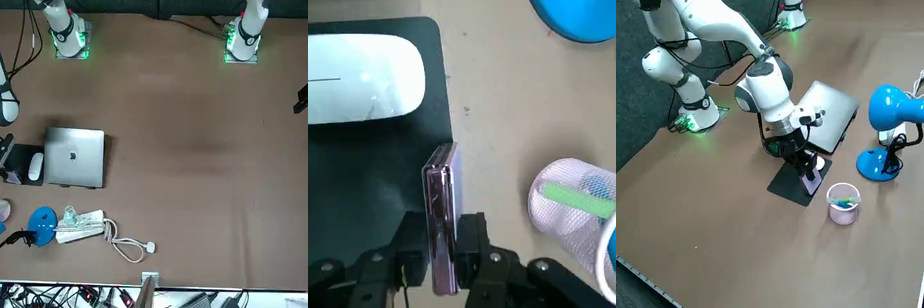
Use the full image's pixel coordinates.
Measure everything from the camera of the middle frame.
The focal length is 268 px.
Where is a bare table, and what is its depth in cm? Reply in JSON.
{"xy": [500, 114], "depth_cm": 23.6}
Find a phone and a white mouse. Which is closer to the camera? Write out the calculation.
Phone: at (440, 218), depth ~ 12.4 cm
White mouse: at (338, 79), depth ~ 17.4 cm
Depths: 12.4 < 17.4
Answer: phone
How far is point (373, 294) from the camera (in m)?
0.080
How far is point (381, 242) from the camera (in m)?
0.227
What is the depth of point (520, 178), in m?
0.252
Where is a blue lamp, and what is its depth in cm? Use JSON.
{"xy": [598, 3], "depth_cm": 23.0}
